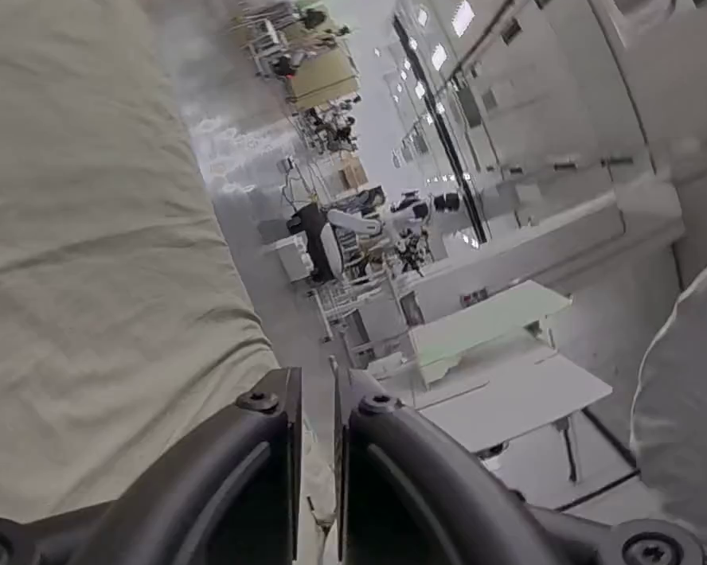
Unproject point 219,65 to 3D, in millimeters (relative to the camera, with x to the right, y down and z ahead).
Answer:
(-1124, -1793, 3370)

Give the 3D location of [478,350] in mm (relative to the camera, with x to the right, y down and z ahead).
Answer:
(1144, 652, 4114)

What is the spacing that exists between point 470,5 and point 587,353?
5.966m

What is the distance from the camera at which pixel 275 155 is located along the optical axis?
440.7 cm

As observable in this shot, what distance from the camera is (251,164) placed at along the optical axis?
3508 mm

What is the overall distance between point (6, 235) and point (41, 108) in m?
0.168

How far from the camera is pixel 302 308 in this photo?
3.711 m

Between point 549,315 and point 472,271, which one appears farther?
point 472,271

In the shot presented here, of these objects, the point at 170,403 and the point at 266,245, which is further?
the point at 266,245

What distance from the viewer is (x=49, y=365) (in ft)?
1.133

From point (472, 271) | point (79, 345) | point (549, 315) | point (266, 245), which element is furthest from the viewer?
point (472, 271)

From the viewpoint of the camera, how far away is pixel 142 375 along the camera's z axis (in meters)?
0.493

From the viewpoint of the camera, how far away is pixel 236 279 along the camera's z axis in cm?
92.1

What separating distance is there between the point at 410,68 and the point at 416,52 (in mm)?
285

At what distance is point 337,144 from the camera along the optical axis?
678.8 cm

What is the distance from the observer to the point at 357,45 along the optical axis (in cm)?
654.4

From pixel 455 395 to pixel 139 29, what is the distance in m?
3.443

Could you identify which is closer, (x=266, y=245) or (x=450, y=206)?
(x=266, y=245)

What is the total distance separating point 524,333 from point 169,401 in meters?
3.865

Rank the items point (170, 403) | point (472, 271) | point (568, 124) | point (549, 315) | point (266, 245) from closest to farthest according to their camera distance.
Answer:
point (170, 403) < point (266, 245) < point (549, 315) < point (472, 271) < point (568, 124)

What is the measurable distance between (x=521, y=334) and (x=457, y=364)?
658 millimetres

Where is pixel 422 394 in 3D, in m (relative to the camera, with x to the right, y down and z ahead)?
(0.592, 0.972, 3.852)

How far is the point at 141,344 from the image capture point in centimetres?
50.9
